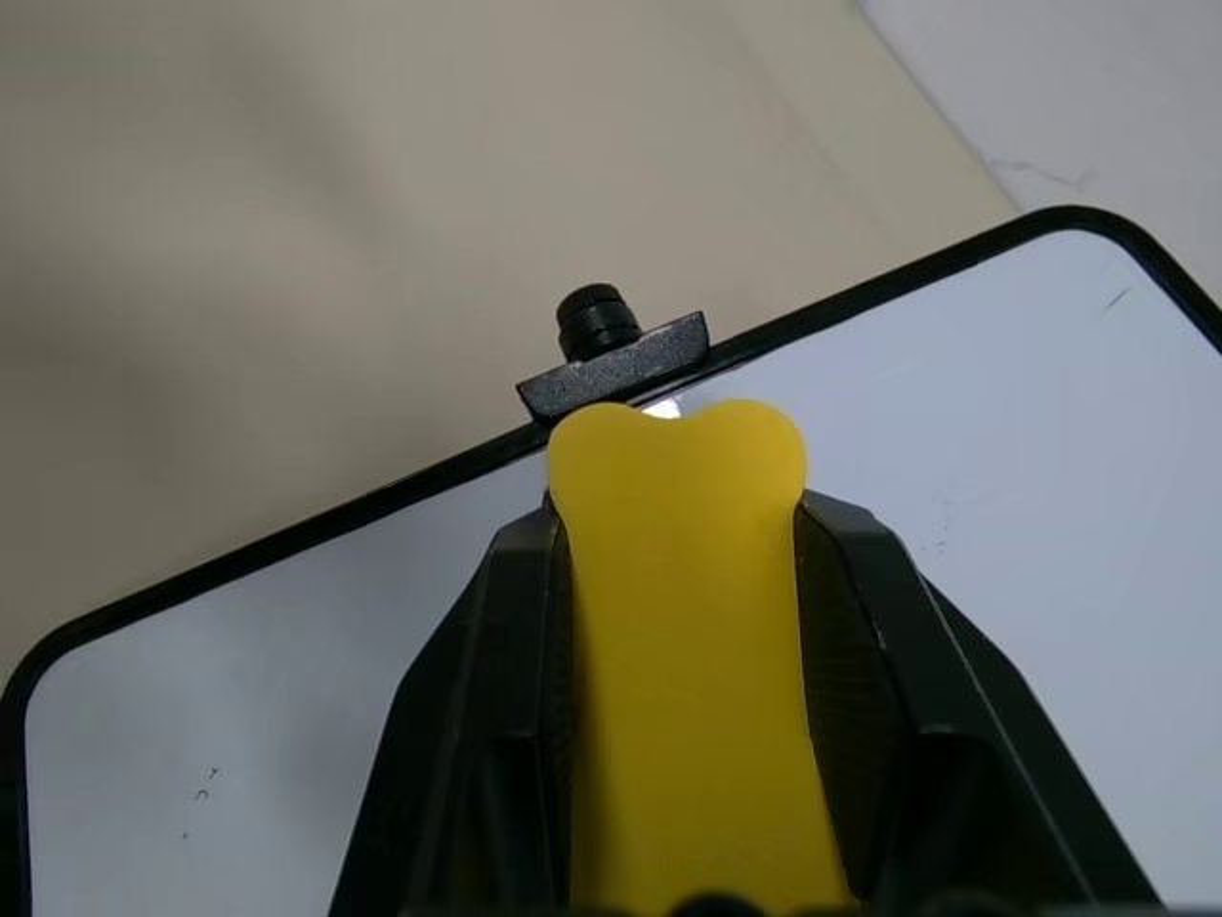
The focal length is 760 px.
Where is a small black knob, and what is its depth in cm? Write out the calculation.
Pixel: (598, 316)
Opposite edges: (560, 334), (627, 306)
Apparent span = sqrt((627 - 560)^2 + (334 - 306)^2) = 73 px
True span ≈ 1.2 cm
Distance = focal length * true span / apparent span = 760 * 1.2 / 73 = 12.5 cm
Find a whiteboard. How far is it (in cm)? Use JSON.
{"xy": [1068, 495], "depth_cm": 11.0}
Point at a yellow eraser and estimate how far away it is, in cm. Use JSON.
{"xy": [686, 631], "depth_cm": 8.9}
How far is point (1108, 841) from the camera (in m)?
0.062
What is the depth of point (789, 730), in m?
0.085
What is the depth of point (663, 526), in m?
0.093
